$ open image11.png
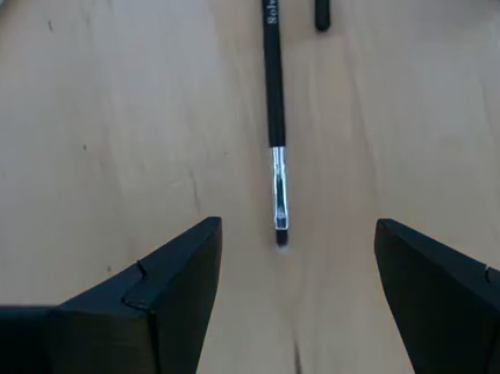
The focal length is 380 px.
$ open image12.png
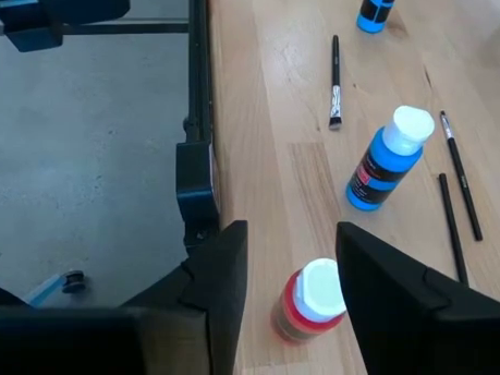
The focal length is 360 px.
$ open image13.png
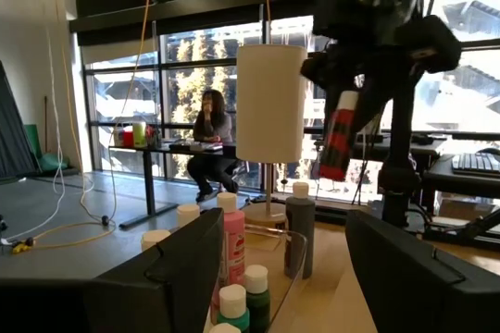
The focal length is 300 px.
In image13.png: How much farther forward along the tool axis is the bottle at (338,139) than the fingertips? Approx. 8.8 inches.
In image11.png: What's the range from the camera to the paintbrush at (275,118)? Approx. 5.4 inches.
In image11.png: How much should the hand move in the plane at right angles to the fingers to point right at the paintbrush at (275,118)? 0.2 inches left / 1.0 inches up.
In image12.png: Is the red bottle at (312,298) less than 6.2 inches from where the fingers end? Yep.
